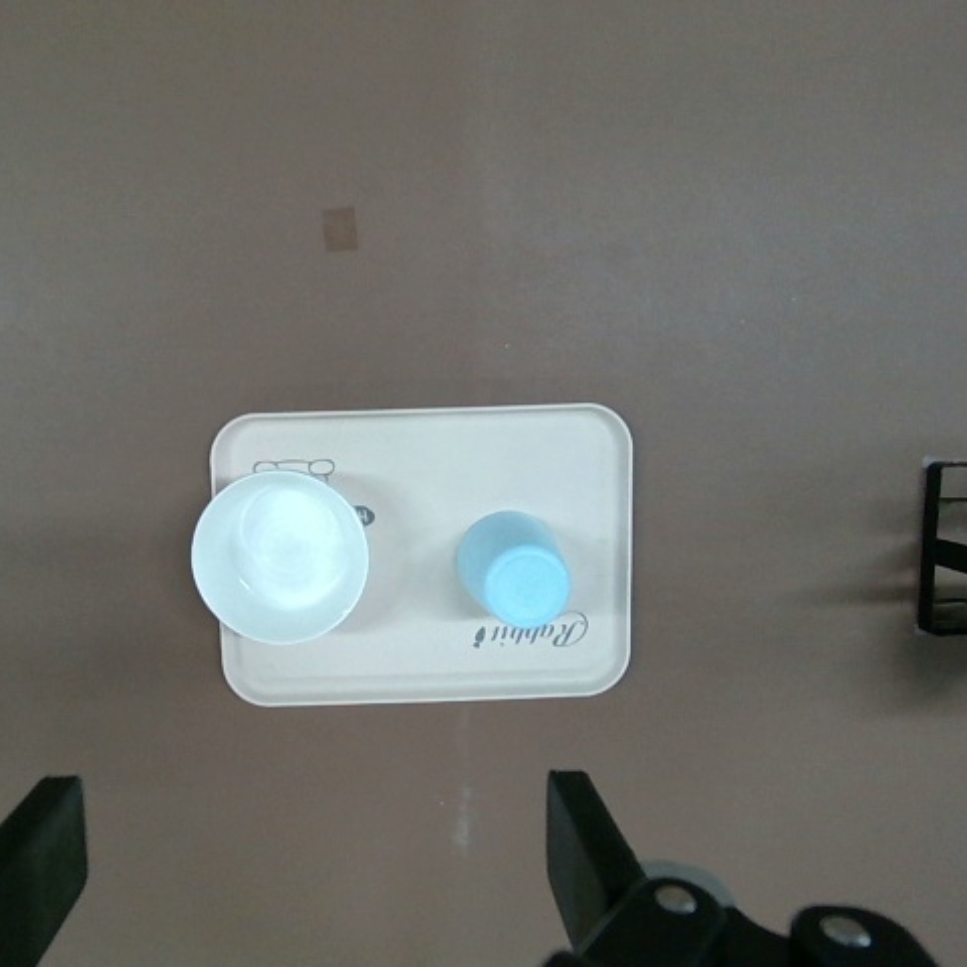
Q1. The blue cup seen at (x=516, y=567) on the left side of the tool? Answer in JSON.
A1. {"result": false}

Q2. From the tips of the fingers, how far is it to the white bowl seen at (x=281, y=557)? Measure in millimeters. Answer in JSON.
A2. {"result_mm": 406}

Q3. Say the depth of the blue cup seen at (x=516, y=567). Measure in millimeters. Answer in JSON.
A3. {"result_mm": 499}

